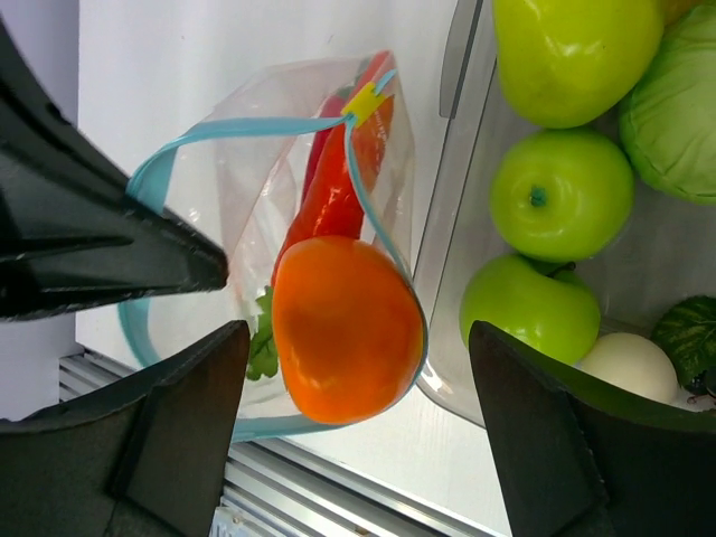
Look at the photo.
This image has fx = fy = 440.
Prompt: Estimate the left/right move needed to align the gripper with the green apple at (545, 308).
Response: 4.1 inches right

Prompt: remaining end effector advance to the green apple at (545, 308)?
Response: 2.4 inches

